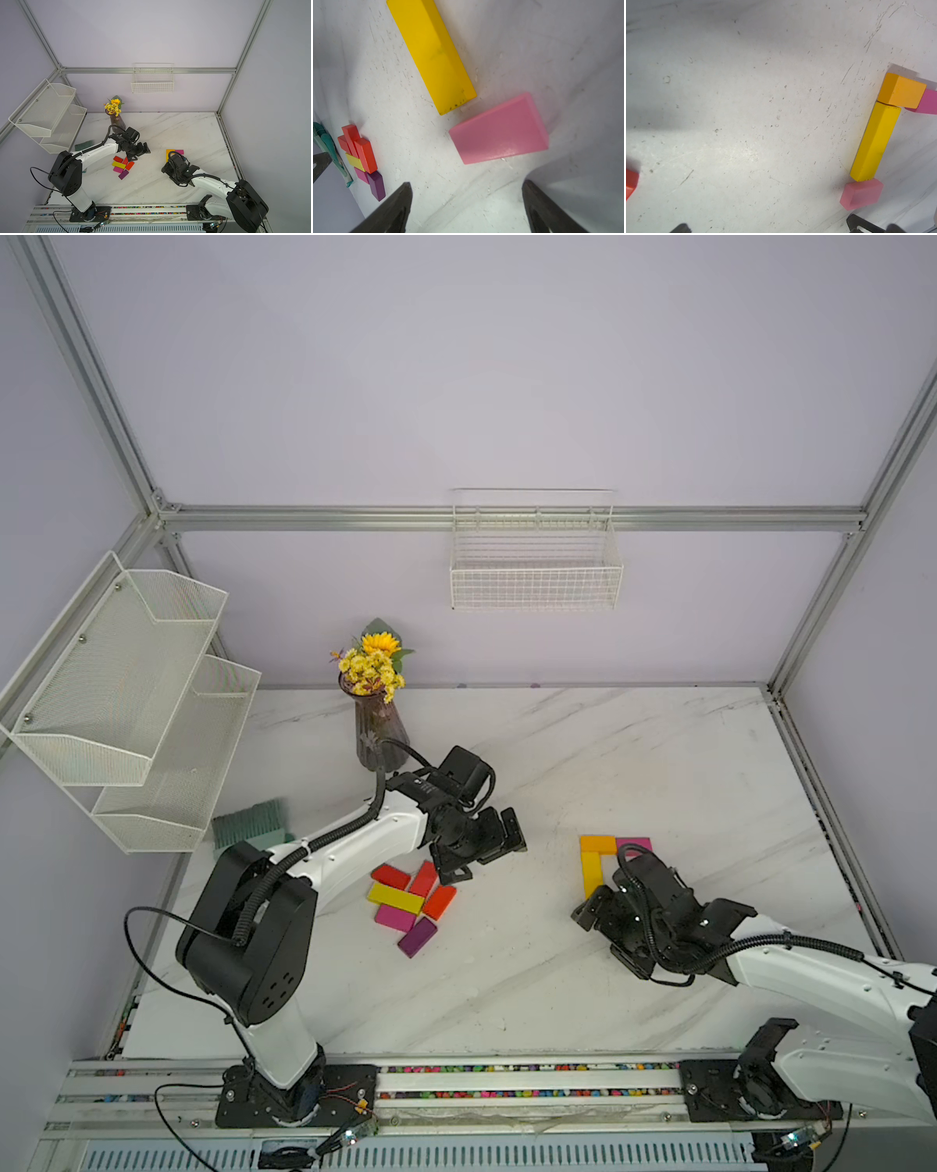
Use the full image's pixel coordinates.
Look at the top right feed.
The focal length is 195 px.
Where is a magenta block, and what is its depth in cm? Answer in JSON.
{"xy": [932, 101], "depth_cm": 24.8}
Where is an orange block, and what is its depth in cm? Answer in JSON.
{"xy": [900, 90], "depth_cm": 20.6}
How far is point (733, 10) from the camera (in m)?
0.119
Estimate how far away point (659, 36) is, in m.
0.106
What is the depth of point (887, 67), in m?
0.206
